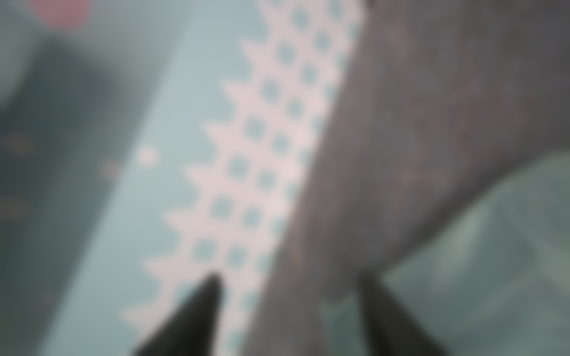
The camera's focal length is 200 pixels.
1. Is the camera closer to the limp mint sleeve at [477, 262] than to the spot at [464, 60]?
yes
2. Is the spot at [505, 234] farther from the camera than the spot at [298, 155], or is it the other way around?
the spot at [298, 155]
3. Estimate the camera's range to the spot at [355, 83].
28.8 cm
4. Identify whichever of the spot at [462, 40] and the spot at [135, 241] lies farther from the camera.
the spot at [135, 241]
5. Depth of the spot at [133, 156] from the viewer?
23.5 cm
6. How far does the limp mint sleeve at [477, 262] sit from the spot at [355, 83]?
24.0 cm
